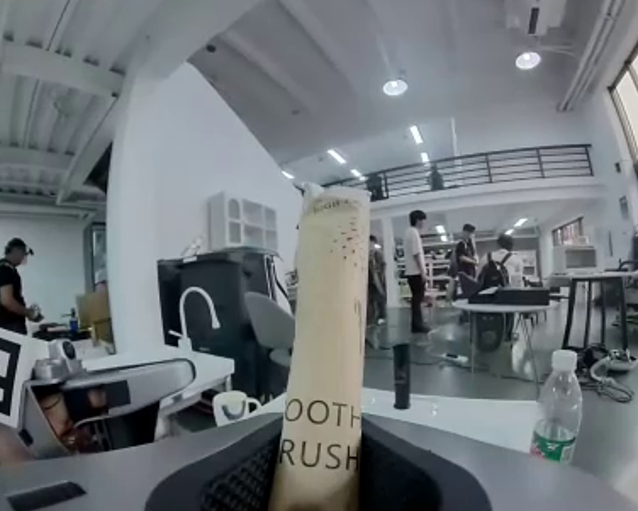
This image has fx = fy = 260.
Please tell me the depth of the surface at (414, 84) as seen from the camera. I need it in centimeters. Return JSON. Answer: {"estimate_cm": 515.9}
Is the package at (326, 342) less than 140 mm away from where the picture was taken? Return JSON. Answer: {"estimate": true}
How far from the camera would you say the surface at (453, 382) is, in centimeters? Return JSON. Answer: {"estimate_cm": 161.9}
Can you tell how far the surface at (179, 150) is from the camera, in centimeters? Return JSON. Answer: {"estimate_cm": 247.3}
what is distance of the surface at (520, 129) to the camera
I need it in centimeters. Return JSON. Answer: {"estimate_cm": 469.1}
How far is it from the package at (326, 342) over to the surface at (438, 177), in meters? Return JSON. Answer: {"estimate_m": 6.596}
